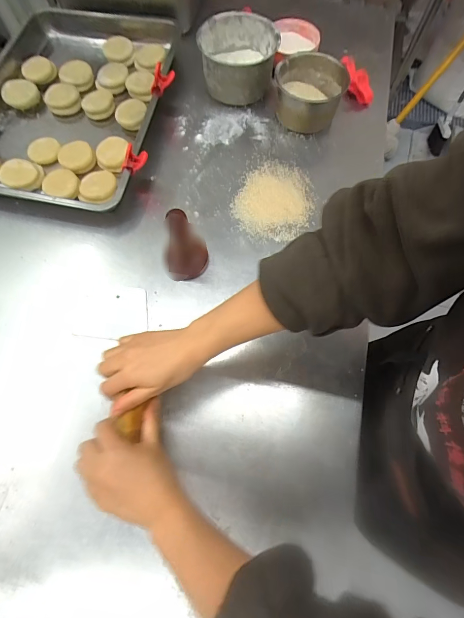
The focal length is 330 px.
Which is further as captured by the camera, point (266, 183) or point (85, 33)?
point (85, 33)

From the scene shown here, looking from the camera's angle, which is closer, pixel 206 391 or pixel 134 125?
pixel 206 391

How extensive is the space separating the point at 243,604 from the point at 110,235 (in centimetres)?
51.5

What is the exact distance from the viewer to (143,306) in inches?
20.27

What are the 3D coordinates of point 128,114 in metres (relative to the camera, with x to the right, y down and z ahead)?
(-0.195, -0.366, 0.620)

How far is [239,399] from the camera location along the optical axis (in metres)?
0.46

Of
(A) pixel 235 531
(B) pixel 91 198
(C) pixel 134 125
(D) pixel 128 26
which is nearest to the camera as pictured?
(A) pixel 235 531

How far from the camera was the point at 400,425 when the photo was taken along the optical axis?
37.8 cm

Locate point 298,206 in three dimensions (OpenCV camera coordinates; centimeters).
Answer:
(11.8, -18.1, 58.1)

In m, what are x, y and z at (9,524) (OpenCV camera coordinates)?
(-0.281, 0.272, 0.417)

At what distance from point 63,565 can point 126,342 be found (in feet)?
0.95

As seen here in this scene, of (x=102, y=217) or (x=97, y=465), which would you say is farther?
(x=102, y=217)

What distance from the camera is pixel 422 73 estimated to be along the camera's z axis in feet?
5.74

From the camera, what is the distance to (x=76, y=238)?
1.833 ft

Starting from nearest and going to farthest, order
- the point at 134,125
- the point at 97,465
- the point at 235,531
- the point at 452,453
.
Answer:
the point at 452,453
the point at 97,465
the point at 235,531
the point at 134,125

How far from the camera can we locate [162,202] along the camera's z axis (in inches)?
22.72

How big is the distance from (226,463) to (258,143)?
56.1 centimetres

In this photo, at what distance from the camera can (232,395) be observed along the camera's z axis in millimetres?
466

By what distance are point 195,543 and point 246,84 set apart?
722 millimetres

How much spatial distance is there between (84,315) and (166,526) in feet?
1.08

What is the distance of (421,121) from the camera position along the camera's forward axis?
5.530 ft

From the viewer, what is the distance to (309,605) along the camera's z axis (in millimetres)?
213
